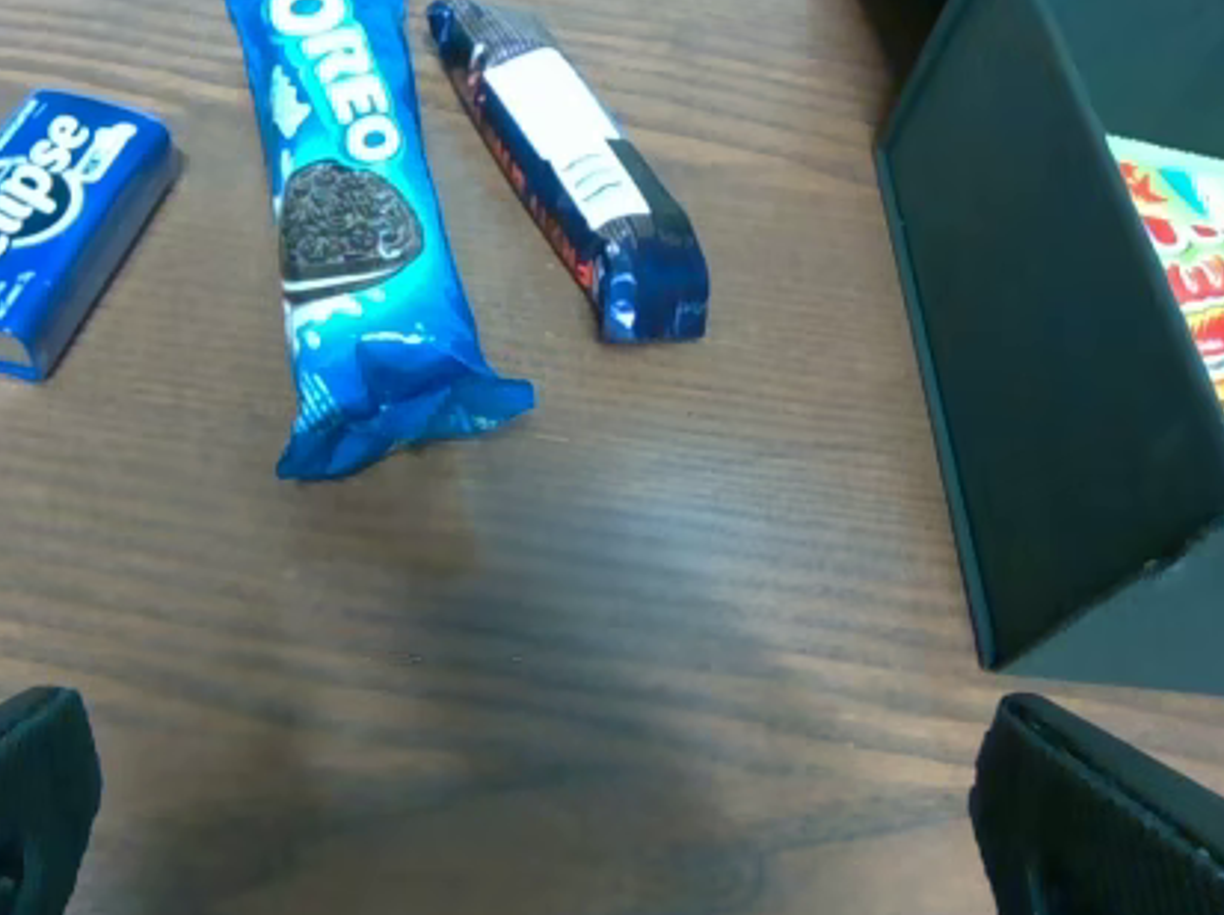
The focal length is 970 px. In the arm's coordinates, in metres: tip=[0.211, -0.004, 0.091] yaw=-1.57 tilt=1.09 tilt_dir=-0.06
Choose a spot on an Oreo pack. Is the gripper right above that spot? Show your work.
Oreo pack: pixel (398, 386)
Where the gripper would land: (454, 908)
Error right in the image ~ -0.018 m
Error up in the image ~ 0.094 m
Image right, in the arm's axes = (cos(yaw), sin(yaw)) = (cos(-1.57), sin(-1.57)) = (0.001, -1.000)
Image up, in the arm's axes = (-sin(yaw), cos(yaw)) = (1.000, 0.001)
Move = error right * image right + error up * image up = -0.018 * (0.001, -1.000) + 0.094 * (1.000, 0.001) = (0.094, 0.018) m
Target = tip + move = (0.211, -0.004) + (0.094, 0.018) = (0.305, 0.014) m
Length of the move = sqrt(0.094**2 + 0.018**2) = 0.096 m
Lined up (within 0.02 m)? 0.096 >= 0.02, so no
